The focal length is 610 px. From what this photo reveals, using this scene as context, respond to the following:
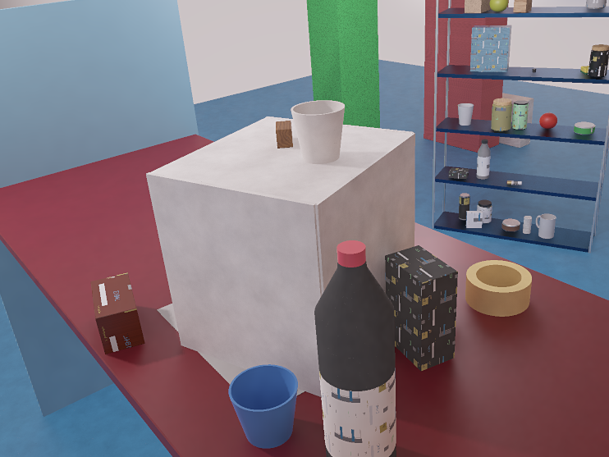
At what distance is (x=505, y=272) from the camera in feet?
3.583

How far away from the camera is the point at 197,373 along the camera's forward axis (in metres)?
0.959

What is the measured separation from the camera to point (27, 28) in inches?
67.04

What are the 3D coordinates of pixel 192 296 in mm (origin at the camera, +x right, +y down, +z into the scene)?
(-175, 106, 955)

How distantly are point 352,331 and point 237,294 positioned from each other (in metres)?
0.298

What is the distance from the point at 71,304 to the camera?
117.4cm

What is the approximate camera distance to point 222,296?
3.003ft

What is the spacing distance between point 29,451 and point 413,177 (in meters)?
1.638

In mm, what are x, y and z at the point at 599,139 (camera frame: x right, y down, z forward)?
(1255, -377, 2597)

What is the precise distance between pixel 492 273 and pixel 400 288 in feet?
0.890

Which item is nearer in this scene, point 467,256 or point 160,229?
point 160,229

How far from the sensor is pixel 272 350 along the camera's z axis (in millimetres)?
905

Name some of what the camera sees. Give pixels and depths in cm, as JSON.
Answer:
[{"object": "block", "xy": [284, 134], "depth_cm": 94.1}, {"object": "cup", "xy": [265, 395], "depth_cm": 85.4}, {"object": "bottle", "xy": [357, 370], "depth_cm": 65.5}]

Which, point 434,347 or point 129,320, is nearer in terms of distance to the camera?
point 434,347

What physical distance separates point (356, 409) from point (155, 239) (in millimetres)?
841

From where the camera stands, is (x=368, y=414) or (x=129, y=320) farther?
(x=129, y=320)

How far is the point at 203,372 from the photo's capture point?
3.155 ft

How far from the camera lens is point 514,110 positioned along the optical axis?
277.0cm
